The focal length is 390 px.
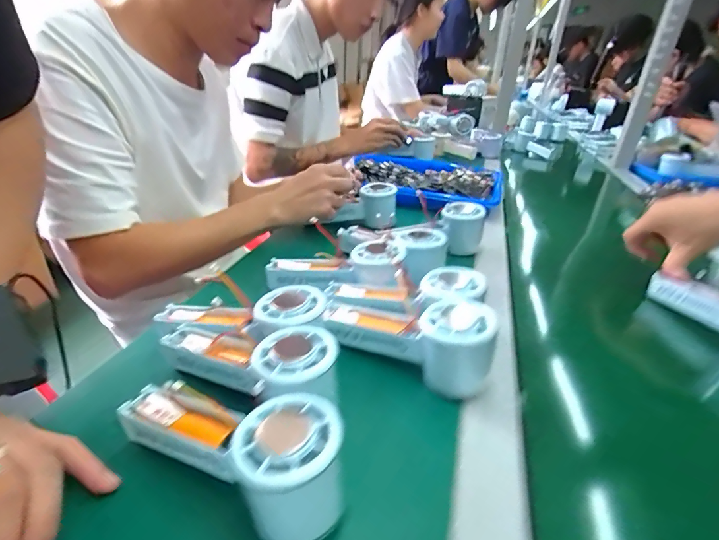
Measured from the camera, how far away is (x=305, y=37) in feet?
3.291

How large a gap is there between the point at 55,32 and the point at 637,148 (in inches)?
52.78

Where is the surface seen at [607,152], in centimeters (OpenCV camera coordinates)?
(82.0, -38.8, 128.6)

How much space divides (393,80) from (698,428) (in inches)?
60.54

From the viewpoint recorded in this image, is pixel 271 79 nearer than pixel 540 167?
Yes

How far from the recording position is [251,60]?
92.2cm

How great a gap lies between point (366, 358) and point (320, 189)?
274 mm

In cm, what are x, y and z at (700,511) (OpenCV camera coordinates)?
(58.9, 41.8, 67.1)

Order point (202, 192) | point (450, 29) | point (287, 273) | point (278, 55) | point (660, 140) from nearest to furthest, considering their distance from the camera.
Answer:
point (287, 273) < point (202, 192) < point (278, 55) < point (660, 140) < point (450, 29)

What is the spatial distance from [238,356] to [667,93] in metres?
1.820

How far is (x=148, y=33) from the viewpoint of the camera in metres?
0.510

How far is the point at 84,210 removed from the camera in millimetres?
443

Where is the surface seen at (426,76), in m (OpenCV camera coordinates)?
(0.334, -0.966, 1.938)

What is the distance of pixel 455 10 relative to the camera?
1605mm

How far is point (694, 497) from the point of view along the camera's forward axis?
0.671 meters

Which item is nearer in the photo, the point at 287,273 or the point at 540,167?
the point at 287,273

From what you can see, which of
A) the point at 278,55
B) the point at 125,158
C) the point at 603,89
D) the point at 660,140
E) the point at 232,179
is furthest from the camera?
the point at 603,89

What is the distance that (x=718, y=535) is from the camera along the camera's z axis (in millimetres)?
659

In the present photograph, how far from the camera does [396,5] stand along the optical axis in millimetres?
1734

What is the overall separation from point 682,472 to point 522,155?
93.5 centimetres

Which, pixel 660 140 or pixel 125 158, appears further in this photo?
pixel 660 140

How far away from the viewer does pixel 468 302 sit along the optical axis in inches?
12.85

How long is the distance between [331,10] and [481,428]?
1.037m
